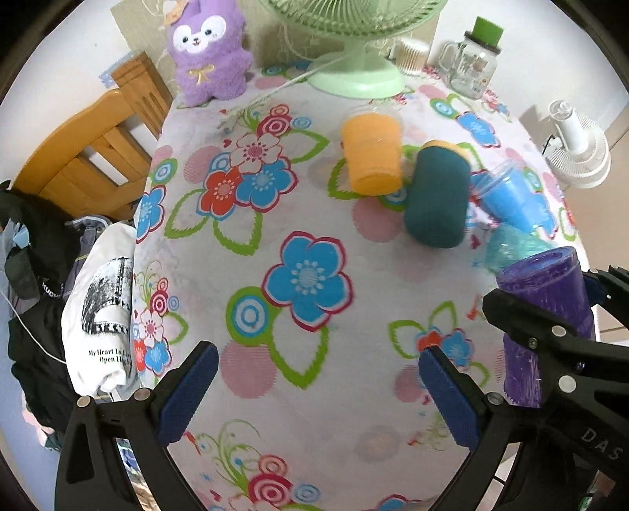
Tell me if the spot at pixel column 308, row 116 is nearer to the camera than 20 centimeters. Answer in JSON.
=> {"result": false}
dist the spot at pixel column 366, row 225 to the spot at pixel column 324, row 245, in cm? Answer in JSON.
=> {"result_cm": 4.8}
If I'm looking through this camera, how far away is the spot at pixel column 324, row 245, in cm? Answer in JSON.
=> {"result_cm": 24.0}
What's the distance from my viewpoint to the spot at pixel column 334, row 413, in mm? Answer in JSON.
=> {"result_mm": 199}
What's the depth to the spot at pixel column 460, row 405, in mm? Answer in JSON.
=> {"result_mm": 68}
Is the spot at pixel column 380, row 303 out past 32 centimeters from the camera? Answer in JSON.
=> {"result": false}
